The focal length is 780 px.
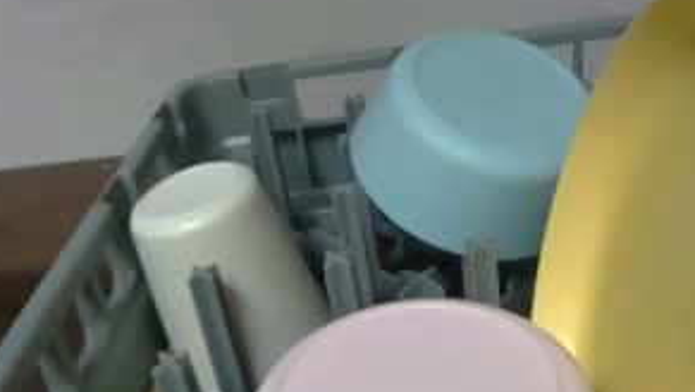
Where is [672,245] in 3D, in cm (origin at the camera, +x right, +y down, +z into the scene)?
(10.0, 1.5, 23.7)

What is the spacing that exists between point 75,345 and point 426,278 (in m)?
0.167

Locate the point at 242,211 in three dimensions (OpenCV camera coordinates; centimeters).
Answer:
(-4.2, 0.7, 31.4)

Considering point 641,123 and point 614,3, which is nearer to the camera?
point 641,123

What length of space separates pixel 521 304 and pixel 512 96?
0.093 m

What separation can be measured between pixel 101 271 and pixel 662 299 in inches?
9.16

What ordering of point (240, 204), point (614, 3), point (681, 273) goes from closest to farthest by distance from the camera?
point (681, 273)
point (240, 204)
point (614, 3)

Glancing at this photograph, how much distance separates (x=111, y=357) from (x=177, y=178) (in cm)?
8.2

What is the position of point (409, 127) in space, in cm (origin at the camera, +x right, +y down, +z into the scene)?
(2.7, -2.8, 33.1)

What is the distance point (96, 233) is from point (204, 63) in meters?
0.312

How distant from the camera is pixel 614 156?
26.5 centimetres

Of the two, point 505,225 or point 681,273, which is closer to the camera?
point 681,273

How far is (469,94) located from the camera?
1.124 feet

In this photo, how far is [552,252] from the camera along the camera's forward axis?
28.5 centimetres

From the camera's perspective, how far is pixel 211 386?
1.103ft

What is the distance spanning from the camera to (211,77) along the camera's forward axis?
47.7 cm

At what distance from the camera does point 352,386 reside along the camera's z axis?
8.65 inches

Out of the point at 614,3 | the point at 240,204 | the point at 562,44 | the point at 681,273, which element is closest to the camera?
the point at 681,273

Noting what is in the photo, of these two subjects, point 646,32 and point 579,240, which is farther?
point 579,240

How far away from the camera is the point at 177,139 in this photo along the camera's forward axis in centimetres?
43.8

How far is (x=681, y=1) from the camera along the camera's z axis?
21.0 cm

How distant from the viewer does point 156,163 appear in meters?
0.400
